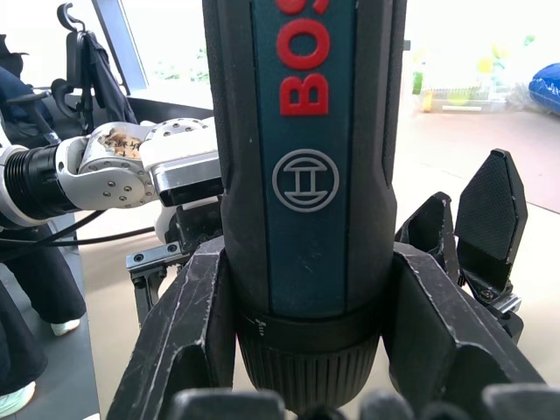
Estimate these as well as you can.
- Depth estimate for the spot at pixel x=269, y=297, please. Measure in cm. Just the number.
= 7.0
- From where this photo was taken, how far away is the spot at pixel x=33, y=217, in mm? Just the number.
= 273
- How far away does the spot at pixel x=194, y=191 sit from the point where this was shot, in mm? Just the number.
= 172
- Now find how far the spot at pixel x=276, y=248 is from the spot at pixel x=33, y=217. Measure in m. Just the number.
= 0.288
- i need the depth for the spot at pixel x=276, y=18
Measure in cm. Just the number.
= 5.6
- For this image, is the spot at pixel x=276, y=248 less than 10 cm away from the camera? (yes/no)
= Yes.
